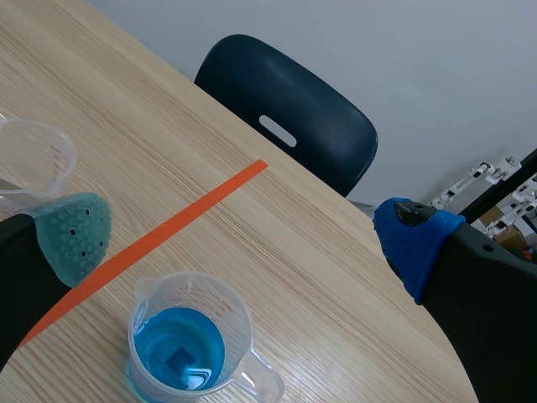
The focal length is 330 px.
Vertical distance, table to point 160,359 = 0.026 m
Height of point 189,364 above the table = 0.025 m
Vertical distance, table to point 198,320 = 0.035 m
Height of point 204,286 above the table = 0.077 m
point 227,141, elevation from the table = 0.000 m
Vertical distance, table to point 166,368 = 0.024 m
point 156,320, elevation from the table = 0.041 m
